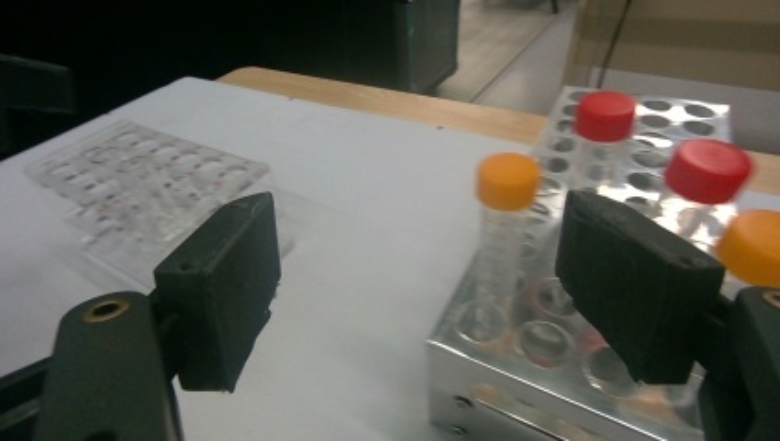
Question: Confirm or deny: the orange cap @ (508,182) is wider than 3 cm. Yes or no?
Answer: No.

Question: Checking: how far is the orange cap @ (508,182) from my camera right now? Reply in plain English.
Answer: Looking through the camera, the orange cap @ (508,182) is about 129 mm away.

